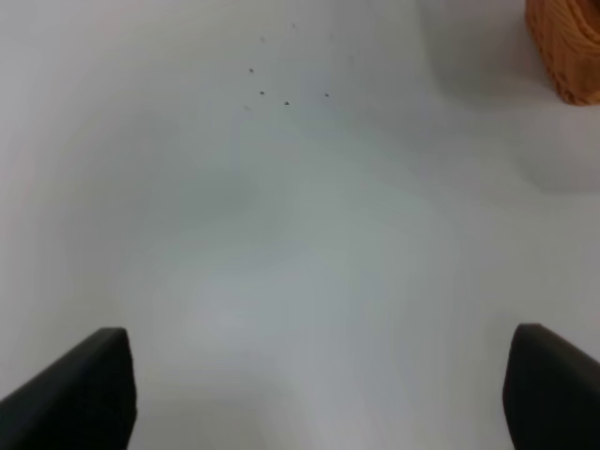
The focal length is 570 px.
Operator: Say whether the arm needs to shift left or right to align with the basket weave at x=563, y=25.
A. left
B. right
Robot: B.
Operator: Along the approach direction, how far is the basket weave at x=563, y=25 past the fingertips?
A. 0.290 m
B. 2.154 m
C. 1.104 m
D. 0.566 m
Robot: A.
